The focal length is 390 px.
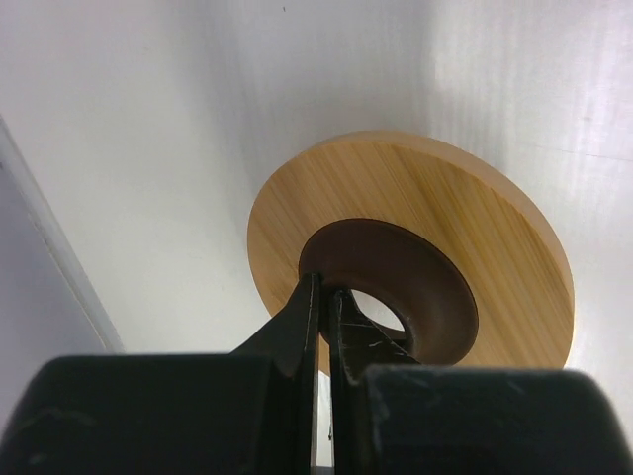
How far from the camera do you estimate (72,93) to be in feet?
0.565

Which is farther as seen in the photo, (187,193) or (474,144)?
(187,193)

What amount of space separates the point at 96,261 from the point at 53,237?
0.087 feet

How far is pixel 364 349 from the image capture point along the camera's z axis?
0.262ft

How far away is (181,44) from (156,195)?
0.242 ft

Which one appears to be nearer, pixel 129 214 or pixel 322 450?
pixel 129 214

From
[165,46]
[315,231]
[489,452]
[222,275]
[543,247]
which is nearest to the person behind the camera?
[489,452]

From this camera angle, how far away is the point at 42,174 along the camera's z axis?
196 mm

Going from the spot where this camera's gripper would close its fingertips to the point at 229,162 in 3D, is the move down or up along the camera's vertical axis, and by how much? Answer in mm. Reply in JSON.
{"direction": "up", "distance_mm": 54}

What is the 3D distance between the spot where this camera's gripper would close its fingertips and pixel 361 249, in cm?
3.3

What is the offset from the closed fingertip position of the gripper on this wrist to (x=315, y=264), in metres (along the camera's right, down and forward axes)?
(-0.003, -0.010, -0.016)

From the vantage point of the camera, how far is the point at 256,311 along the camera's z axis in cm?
22.5

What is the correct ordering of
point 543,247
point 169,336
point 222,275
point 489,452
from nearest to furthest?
point 489,452 < point 543,247 < point 222,275 < point 169,336

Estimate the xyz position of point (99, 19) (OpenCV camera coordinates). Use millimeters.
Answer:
(-90, -89, 155)

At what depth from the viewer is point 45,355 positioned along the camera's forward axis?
257 mm

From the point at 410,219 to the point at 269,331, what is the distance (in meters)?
0.053

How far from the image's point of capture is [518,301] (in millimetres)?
111

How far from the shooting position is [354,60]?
150mm

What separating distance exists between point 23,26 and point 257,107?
0.103 m

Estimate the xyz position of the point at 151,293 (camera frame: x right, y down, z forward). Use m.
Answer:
(-0.101, 0.033, 0.229)

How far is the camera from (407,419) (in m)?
0.030

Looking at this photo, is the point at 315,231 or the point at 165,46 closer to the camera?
the point at 315,231

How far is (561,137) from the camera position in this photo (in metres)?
0.155

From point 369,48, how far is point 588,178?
107 mm

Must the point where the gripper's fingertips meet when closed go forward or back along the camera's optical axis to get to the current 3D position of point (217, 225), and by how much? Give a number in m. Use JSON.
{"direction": "forward", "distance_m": 0.049}

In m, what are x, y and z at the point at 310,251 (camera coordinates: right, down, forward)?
(-0.004, 0.005, 0.134)

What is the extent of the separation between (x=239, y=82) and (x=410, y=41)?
70 millimetres
